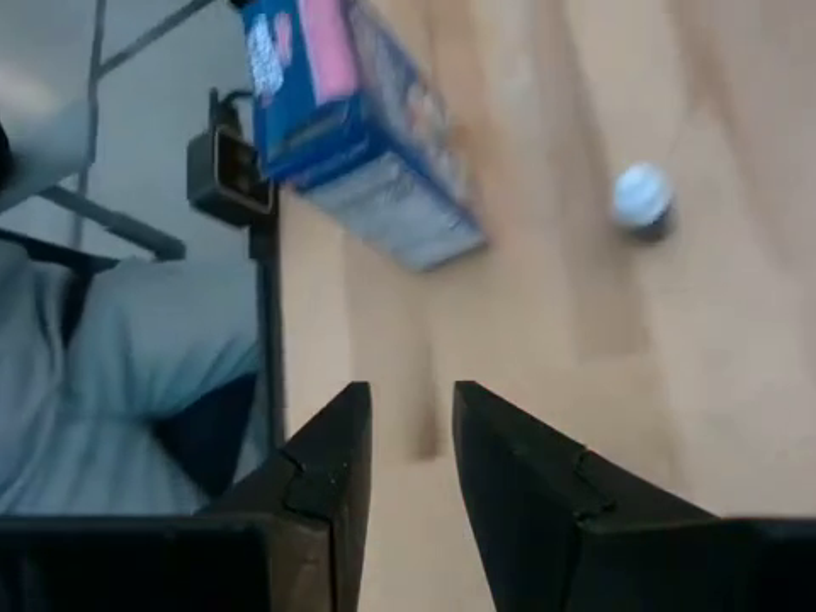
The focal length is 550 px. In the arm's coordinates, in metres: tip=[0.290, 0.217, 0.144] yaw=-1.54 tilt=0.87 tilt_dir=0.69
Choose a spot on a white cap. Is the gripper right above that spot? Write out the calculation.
White cap: at (643, 186)
Going straight down, the gripper lands at: (594, 439)
Gap right in the picture ≈ 0.037 m
Gap up in the picture ≈ 0.083 m
Picture right, in the arm's axes = (cos(yaw), sin(yaw)) = (cos(-1.54), sin(-1.54)) = (0.031, -1.000)
Picture up, in the arm's axes = (-sin(yaw), cos(yaw)) = (1.000, 0.031)
Move = gap right × picture right + gap up × picture up = 0.037 × (0.031, -1.000) + 0.083 × (1.000, 0.031) = (0.084, -0.034) m
Target = tip + move = (0.290, 0.217) + (0.084, -0.034) = (0.374, 0.183) m
Length of the move = √(0.084² + (-0.034)²) = 0.091 m
Lined up (within 0.02 m)? 0.091 ≥ 0.02, so no
